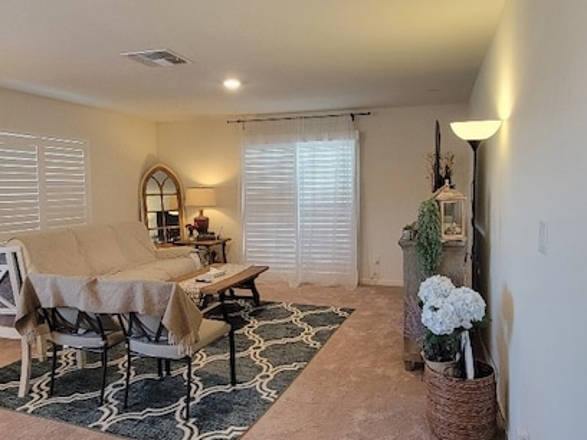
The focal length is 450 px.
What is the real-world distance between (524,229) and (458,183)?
12.8ft

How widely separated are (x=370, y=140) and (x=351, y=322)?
104 inches

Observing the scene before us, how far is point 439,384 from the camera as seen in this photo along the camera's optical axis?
242 centimetres

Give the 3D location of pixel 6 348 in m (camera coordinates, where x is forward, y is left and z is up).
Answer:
(4.00, 2.50, -1.12)

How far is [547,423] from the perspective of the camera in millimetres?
1607

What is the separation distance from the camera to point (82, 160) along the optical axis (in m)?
5.59

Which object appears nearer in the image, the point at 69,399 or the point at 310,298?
the point at 69,399

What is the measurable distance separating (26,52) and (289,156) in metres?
3.58

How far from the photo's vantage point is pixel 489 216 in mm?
3360

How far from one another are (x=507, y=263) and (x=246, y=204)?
453cm

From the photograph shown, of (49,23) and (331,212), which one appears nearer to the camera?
(49,23)

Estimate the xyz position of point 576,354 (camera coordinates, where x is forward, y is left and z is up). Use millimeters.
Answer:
(1268, -787, -374)

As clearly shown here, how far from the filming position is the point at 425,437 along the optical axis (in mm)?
2511

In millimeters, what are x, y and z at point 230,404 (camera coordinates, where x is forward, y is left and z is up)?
(2913, 396, -1171)

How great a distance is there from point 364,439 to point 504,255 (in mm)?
1306

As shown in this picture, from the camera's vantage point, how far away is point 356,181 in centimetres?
607

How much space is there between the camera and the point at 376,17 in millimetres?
2729

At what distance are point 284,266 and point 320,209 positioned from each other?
99 cm

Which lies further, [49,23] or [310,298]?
[310,298]

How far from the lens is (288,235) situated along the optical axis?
254 inches

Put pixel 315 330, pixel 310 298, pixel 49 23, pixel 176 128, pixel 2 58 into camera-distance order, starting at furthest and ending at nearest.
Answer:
1. pixel 176 128
2. pixel 310 298
3. pixel 315 330
4. pixel 2 58
5. pixel 49 23

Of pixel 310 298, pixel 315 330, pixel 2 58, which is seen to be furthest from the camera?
pixel 310 298

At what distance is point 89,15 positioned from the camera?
103 inches
